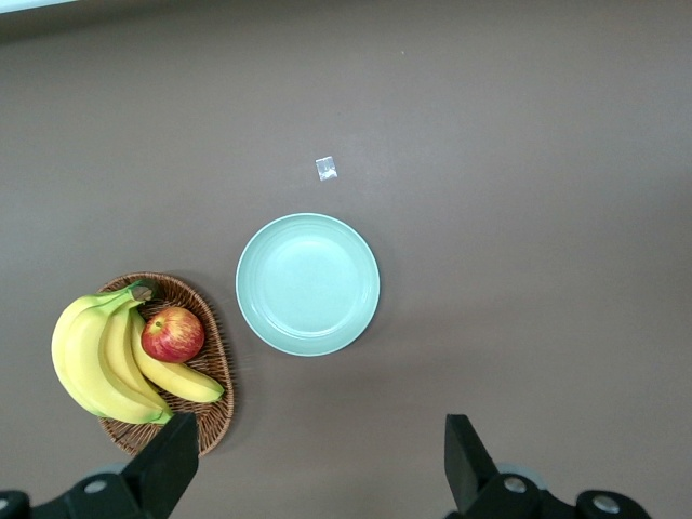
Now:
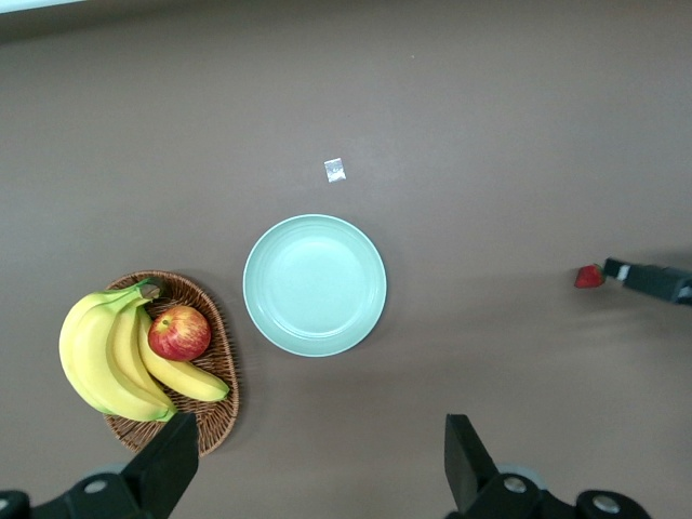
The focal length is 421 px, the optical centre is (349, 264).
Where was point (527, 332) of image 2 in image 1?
[522, 328]
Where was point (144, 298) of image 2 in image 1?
[136, 300]
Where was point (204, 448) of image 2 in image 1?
[200, 449]
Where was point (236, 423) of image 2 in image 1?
[231, 423]
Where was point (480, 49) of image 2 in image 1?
[471, 44]
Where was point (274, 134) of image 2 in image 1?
[264, 133]
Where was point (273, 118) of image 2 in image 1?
[263, 117]
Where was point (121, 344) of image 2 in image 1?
[114, 346]
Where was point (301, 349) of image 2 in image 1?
[295, 349]
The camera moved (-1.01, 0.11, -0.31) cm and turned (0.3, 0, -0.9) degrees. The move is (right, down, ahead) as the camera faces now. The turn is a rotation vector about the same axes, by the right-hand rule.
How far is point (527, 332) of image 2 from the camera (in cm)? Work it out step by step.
In image 1: (522, 328)
Lens distortion: small
Without the rotation = (522, 328) rotated by (-0.3, 0, 0.9) degrees = (521, 333)
Shift in x = 521 − 527 = -6 px, too small to triangulate
Depth ≈ 58.8 cm
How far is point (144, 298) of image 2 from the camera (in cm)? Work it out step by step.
In image 1: (136, 300)
Lens distortion: small
Without the rotation = (136, 300) rotated by (-0.3, 0, 0.9) degrees = (135, 299)
Shift in x = 135 − 144 = -9 px, too small to triangulate
Depth ≈ 54.6 cm
